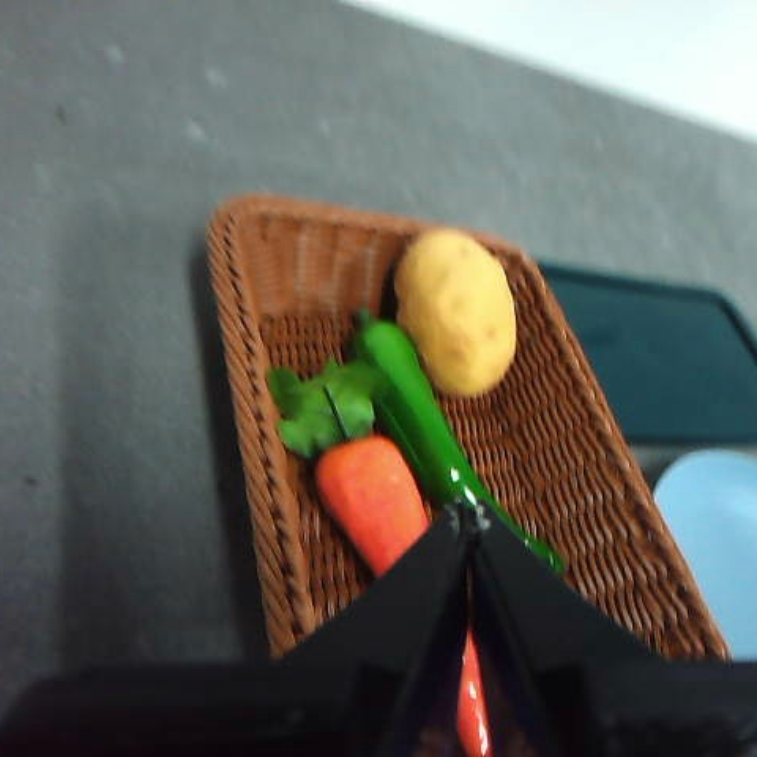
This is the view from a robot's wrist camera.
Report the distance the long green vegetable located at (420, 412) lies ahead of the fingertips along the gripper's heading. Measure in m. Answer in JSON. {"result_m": 0.208}
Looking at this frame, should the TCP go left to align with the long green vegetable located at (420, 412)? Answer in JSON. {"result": true}
